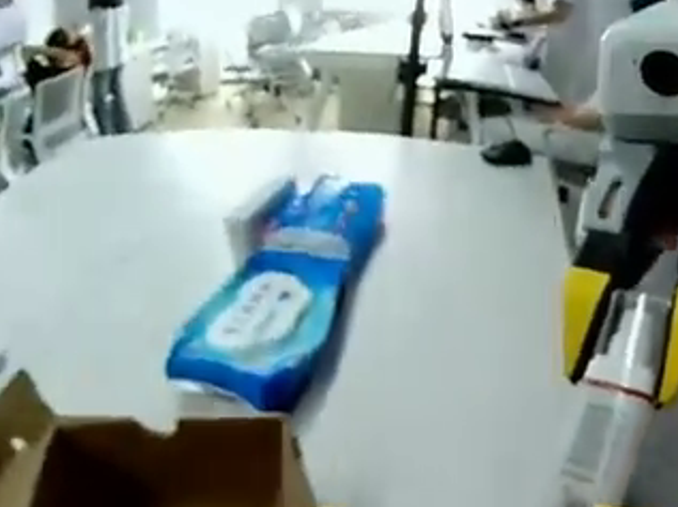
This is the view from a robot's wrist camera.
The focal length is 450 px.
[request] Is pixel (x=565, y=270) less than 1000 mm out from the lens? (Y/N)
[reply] Y
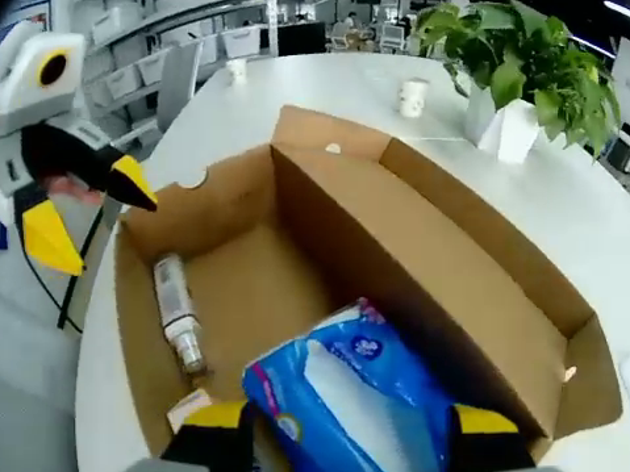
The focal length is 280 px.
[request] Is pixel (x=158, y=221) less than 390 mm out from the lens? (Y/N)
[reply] Y
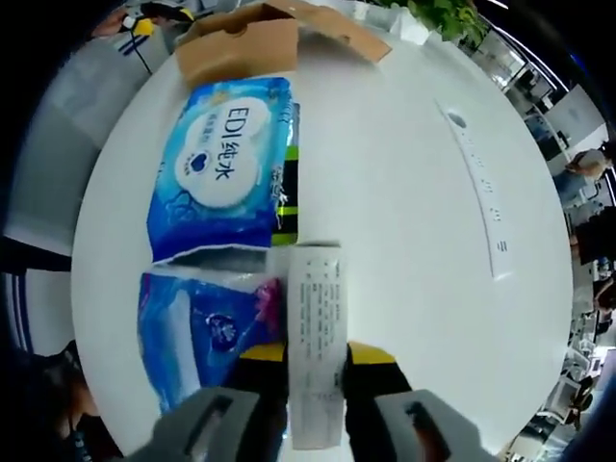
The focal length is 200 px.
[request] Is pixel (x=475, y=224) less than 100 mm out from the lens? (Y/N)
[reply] N
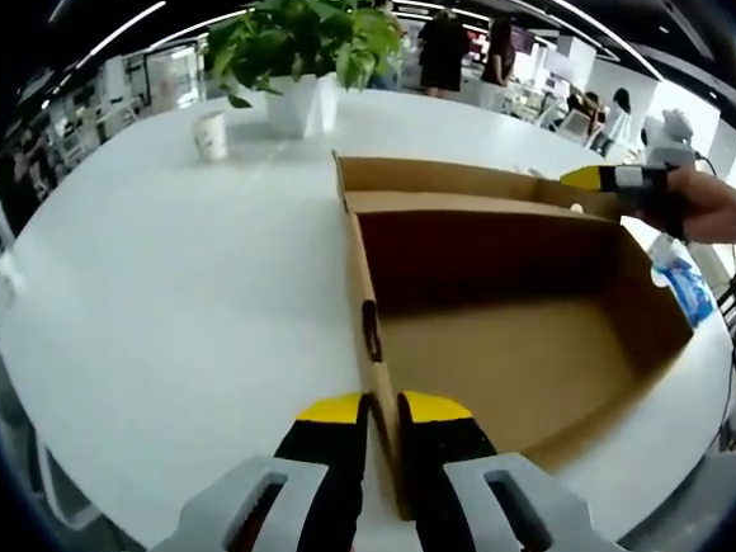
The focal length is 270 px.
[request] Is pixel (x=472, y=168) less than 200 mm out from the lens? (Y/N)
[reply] N
